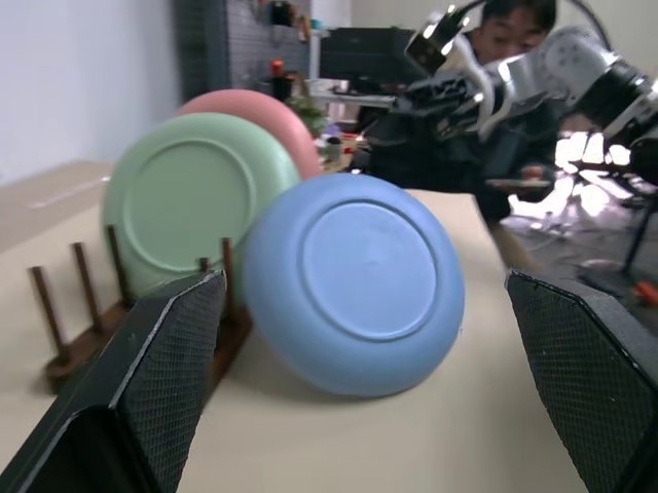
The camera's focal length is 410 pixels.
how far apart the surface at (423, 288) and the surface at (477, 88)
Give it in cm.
23.8cm
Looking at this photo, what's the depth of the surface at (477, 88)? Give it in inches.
16.5in
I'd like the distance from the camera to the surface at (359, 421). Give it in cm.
26.2cm
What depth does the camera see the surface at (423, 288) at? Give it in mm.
313mm
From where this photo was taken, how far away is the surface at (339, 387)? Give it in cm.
28.0cm
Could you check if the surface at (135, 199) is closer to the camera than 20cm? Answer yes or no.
no
